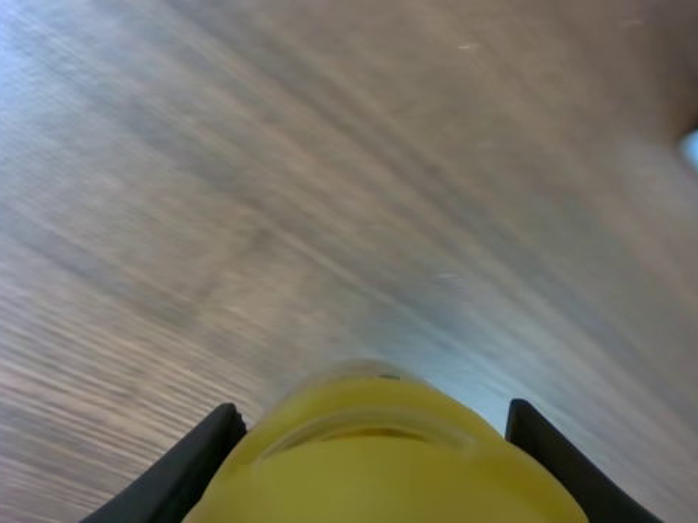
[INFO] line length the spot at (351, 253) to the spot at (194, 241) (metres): 0.061
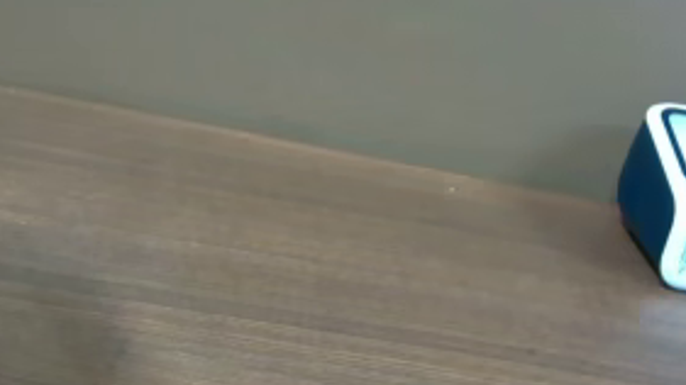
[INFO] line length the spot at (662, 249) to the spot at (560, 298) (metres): 0.087
